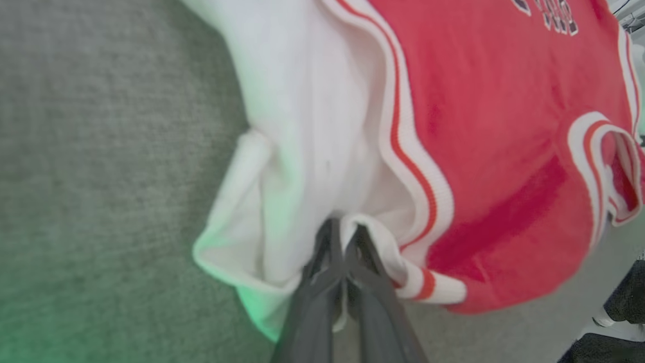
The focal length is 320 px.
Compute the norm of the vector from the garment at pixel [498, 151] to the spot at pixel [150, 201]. Roughly 5.4 inches.
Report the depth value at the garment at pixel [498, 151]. Roughly 5.4 inches.
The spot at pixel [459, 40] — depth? Roughly 5.2 inches.
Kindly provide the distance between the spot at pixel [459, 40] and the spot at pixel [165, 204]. Roughly 5.1 inches.
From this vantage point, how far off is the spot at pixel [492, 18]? Roughly 6.1 inches.
